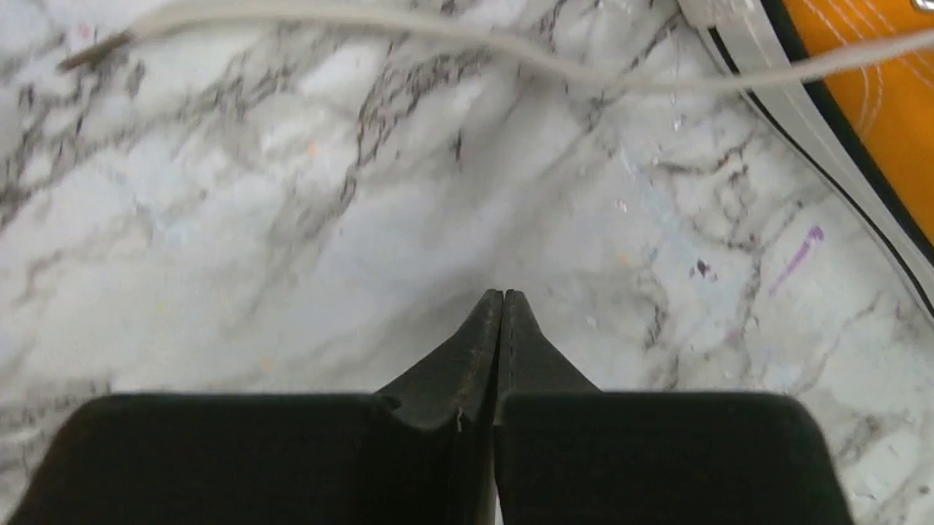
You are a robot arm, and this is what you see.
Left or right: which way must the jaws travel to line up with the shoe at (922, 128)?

Right

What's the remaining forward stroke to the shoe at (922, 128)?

1.9 cm

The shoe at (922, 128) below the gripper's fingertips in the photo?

No

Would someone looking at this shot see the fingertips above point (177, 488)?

Yes

